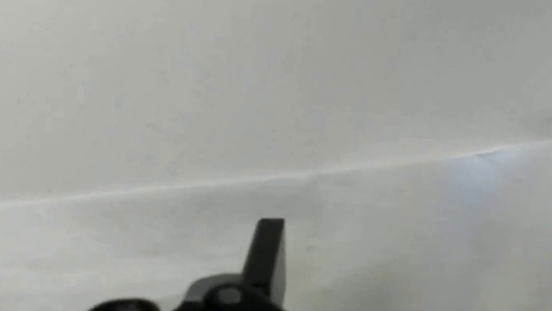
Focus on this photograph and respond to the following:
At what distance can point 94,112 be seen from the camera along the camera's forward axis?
0.216 meters

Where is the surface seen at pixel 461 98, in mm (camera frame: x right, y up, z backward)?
(70, 21, -208)

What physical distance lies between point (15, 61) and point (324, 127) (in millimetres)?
115

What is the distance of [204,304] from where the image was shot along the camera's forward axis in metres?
0.112

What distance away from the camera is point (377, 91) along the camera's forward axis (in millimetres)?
210

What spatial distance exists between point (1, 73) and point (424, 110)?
0.511ft

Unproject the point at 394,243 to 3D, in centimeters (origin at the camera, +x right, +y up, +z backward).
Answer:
(4.4, -3.3, -20.7)

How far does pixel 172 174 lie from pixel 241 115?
0.033 metres

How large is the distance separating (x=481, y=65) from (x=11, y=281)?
191 mm

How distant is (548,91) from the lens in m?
0.206

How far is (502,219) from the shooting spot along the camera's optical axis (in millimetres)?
205

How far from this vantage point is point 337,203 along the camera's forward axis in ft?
0.686

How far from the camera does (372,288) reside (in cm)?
20.7

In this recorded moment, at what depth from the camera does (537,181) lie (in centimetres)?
20.5
